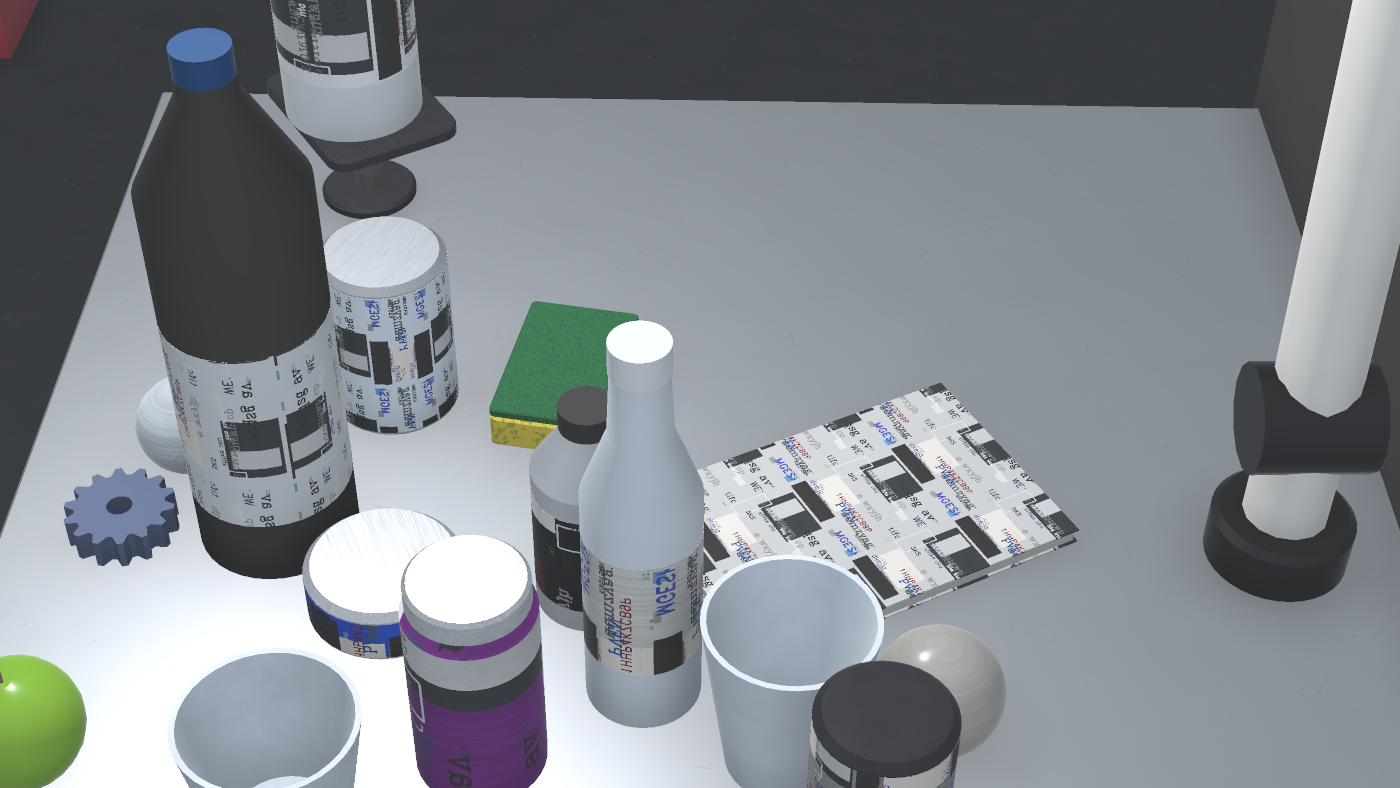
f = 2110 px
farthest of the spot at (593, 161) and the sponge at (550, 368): The spot at (593, 161).
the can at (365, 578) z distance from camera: 1105 millimeters.
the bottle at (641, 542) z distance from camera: 988 millimeters.
